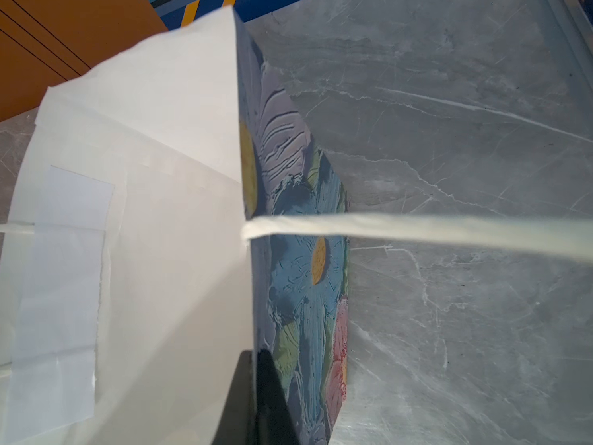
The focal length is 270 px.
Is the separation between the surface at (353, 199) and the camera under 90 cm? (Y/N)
Y

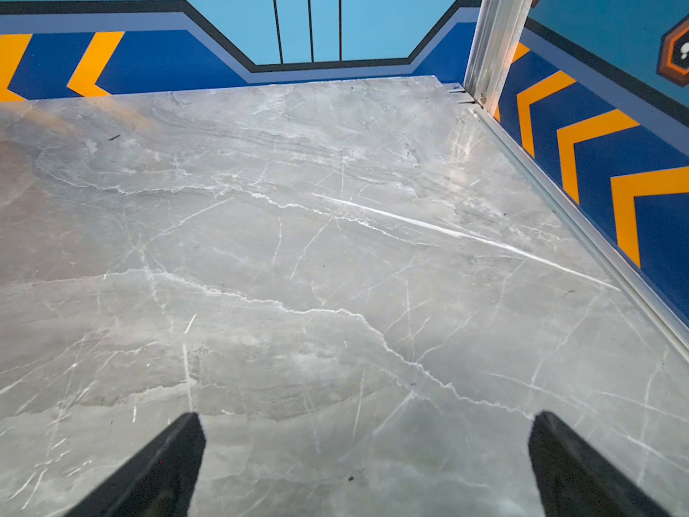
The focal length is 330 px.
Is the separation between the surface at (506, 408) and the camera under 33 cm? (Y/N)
Y

